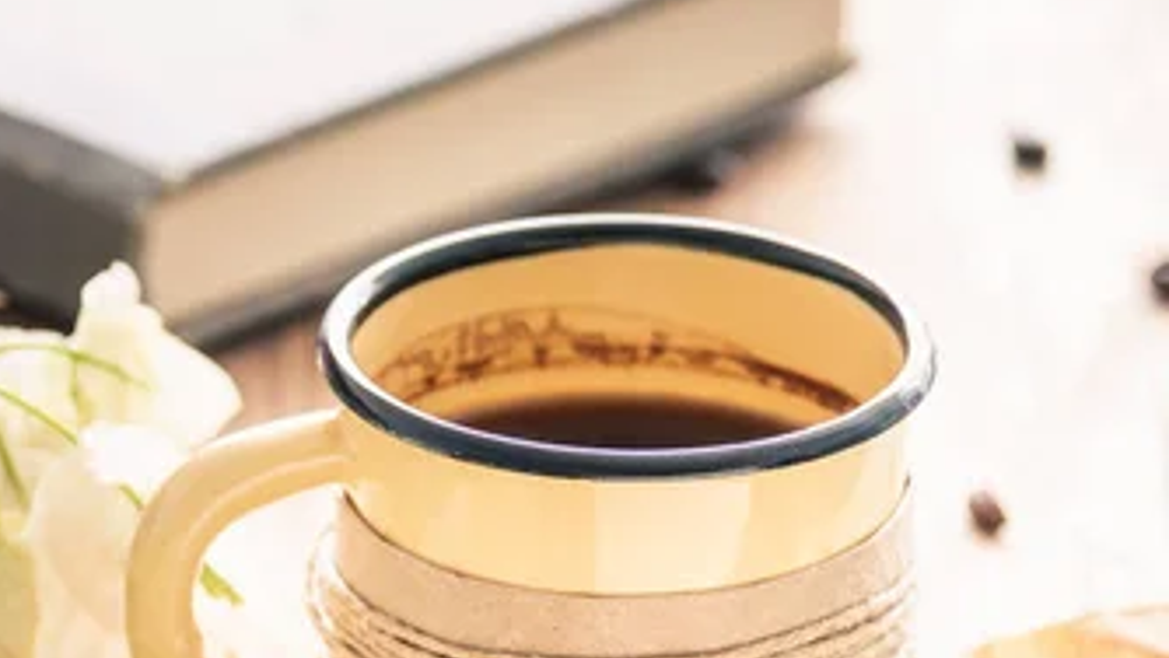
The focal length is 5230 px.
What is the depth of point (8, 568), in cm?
71.6
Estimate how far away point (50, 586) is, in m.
0.718
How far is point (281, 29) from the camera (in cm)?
90.5
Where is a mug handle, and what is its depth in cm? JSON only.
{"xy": [183, 561], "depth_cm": 70.2}
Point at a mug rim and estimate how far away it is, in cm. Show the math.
Location: (600, 456)
Endpoints: (320, 330), (929, 365)
Size in the image = sqrt((929 - 320)**2 + (365 - 330)**2) = 610 px
True size ~ 8.1 cm
Depth = focal length * true size / size in the image = 5230 * 8.1 / 610 = 69.4 cm
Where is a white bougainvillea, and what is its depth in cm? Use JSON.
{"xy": [40, 491], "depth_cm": 71.4}
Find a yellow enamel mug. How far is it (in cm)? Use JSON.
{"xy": [572, 523], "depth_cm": 67.0}
